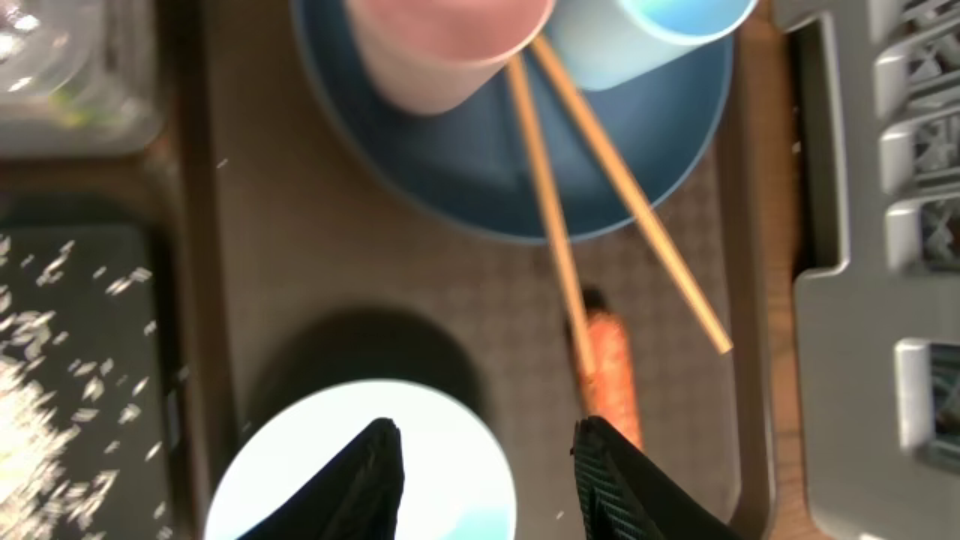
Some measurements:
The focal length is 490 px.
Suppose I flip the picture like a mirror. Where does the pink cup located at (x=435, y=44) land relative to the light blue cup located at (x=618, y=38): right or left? Right
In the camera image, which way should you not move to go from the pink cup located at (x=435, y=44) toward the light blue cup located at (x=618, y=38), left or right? Left
